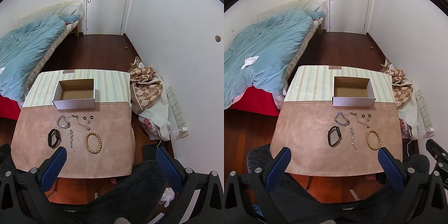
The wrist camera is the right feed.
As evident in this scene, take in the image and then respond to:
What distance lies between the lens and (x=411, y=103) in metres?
0.816

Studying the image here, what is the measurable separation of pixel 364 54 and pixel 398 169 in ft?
5.847

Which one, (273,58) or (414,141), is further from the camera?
(414,141)

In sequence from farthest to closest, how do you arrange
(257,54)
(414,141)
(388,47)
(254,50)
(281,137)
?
(388,47)
(414,141)
(254,50)
(257,54)
(281,137)

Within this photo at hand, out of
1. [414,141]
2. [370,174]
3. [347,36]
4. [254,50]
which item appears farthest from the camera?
[347,36]

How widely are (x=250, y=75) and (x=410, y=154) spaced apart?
1.314 metres

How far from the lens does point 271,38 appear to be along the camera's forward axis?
634mm

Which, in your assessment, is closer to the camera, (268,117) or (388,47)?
(268,117)

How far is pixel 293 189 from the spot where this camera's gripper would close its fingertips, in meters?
0.299

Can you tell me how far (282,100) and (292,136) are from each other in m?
0.303

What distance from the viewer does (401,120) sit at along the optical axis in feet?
2.455

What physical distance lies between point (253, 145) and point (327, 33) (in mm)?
2519

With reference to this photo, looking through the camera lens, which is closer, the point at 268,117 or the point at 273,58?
the point at 273,58

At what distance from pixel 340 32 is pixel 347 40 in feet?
1.819

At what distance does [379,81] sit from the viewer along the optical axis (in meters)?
0.568

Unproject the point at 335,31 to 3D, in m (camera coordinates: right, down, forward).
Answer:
(0.011, -1.912, 1.963)

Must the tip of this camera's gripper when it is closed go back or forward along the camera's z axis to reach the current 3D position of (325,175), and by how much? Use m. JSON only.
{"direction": "forward", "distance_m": 0.205}

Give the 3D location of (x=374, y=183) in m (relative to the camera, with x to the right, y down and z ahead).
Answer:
(0.314, 0.565, 0.662)

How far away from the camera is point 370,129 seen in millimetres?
425

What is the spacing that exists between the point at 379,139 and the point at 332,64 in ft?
3.902

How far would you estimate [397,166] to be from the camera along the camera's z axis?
0.071 metres

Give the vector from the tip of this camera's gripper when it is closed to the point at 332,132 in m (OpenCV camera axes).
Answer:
(-0.013, 0.041, 0.285)

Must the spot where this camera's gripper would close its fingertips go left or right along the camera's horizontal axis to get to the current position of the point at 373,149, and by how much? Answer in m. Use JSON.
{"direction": "right", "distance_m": 0.155}

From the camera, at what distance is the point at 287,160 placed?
0.096m

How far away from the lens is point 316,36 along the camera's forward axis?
180.5 cm

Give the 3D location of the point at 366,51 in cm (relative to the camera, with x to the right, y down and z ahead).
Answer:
(52.6, -105.1, 155.5)

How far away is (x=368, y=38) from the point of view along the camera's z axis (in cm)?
188.2
